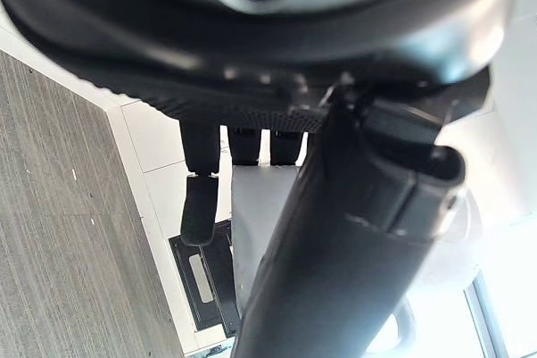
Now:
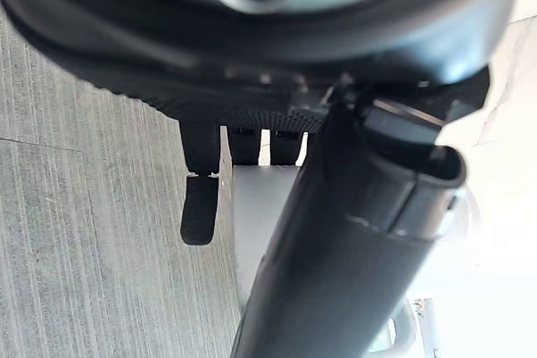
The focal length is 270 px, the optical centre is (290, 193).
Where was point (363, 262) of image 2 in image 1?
on the gripper
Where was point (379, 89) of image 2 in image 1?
on the gripper
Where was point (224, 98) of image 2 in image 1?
on the gripper
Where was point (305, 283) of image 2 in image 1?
on the gripper
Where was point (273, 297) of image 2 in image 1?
on the gripper
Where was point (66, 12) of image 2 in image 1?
on the gripper
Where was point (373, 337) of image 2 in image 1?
on the gripper
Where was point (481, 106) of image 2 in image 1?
on the gripper
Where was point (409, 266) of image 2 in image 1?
on the gripper
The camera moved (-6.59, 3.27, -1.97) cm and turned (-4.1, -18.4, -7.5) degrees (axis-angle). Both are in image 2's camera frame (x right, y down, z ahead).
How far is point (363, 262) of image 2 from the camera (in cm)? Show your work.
Match in image 1: it moves with the camera, so can't triangulate
Depth: about 5.7 cm
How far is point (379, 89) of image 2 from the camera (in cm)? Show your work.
Match in image 1: it moves with the camera, so can't triangulate
Depth: about 5.3 cm
